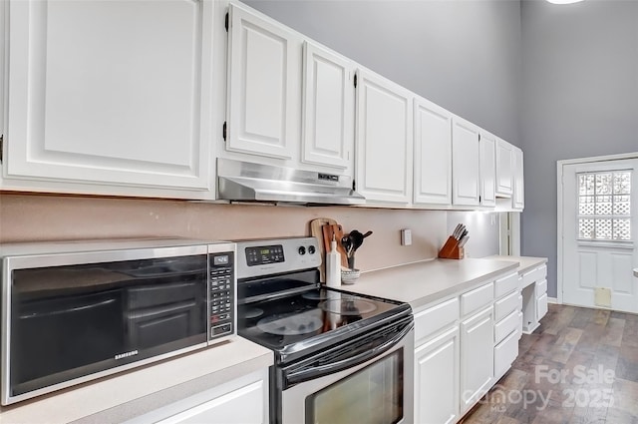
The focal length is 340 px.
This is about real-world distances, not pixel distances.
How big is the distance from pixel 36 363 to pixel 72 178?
0.46m

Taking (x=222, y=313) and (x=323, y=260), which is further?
(x=323, y=260)

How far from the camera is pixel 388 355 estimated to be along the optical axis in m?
1.43

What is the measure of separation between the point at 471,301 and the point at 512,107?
4214 millimetres

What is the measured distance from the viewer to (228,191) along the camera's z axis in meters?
1.25

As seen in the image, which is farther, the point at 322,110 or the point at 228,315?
the point at 322,110

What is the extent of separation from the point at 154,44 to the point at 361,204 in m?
1.10

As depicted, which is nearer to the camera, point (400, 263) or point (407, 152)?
point (407, 152)

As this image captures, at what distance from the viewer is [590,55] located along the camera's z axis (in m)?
4.82

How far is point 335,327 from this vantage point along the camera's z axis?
1.26 metres

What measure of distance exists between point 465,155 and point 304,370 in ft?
7.69

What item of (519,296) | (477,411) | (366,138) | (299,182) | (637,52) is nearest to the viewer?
(299,182)

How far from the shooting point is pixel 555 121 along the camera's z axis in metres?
5.11

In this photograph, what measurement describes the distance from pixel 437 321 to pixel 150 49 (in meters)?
1.71

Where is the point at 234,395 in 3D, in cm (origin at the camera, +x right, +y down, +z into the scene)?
(-23, 51, 95)

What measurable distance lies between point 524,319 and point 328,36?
3652 millimetres

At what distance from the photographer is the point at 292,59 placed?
4.94ft

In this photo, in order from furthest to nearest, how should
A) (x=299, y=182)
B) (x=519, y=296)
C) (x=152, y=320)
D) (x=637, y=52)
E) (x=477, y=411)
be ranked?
(x=637, y=52)
(x=519, y=296)
(x=477, y=411)
(x=299, y=182)
(x=152, y=320)

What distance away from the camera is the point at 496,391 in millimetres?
2551

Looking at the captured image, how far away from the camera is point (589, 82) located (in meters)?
4.83

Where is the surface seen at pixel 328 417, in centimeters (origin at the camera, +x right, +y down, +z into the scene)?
(3, 71, 119)

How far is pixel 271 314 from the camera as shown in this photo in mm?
1458

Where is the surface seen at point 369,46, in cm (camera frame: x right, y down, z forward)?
(37, -121, 252)
